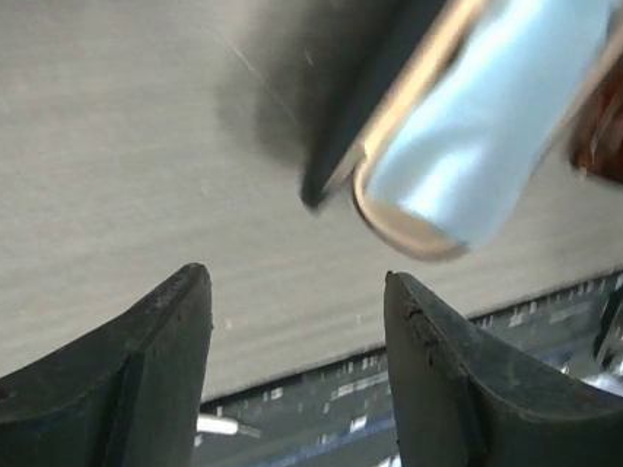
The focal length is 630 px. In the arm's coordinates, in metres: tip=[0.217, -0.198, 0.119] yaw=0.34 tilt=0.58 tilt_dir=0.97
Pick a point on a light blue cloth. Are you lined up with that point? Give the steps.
Light blue cloth: pixel (458, 161)
Going straight down, the gripper lands at: (166, 120)
Gap right in the picture ≈ 0.109 m
Gap up in the picture ≈ -0.027 m
Picture right, in the arm's axes = (cos(yaw), sin(yaw)) = (cos(0.34), sin(0.34)) = (0.943, 0.333)
Picture up, in the arm's axes = (-sin(yaw), cos(yaw)) = (-0.333, 0.943)
Move = gap right × picture right + gap up × picture up = 0.109 × (0.943, 0.333) + (-0.027) × (-0.333, 0.943) = (0.112, 0.011) m
Target = tip + move = (0.217, -0.198) + (0.112, 0.011) = (0.329, -0.187) m
Length of the move = √(0.112² + 0.011²) = 0.113 m
Lined up (within 0.02 m)? 0.113 ≥ 0.02, so no
